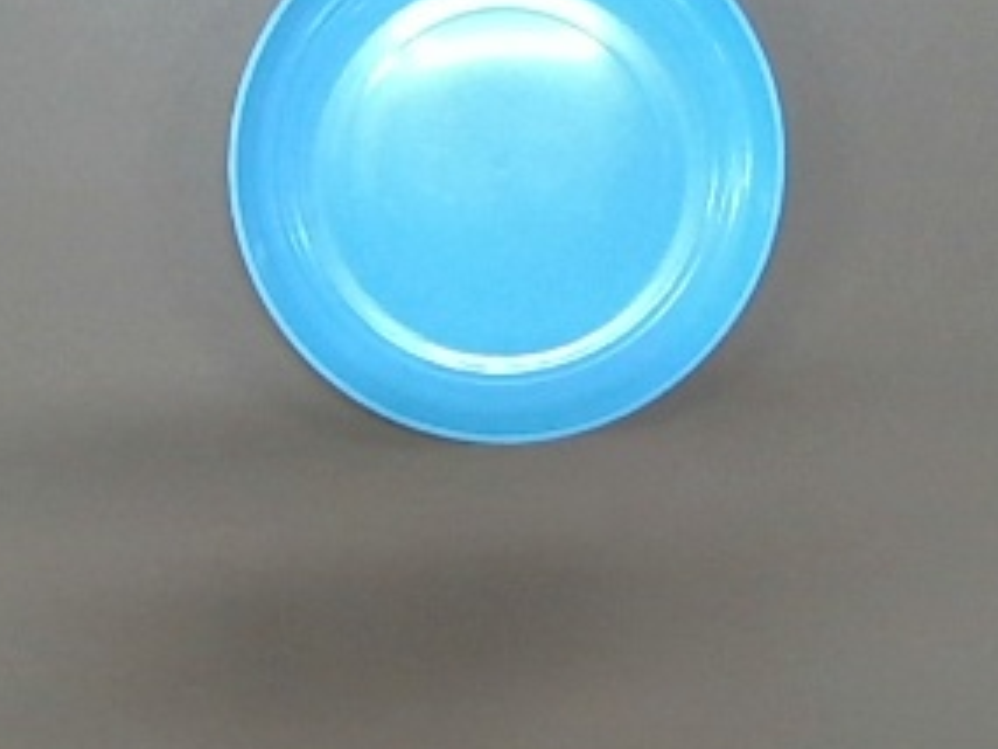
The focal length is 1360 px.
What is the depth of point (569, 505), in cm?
52.9
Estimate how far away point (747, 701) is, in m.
0.544
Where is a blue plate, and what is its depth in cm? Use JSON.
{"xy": [506, 138], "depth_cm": 50.0}
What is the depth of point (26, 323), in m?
0.515
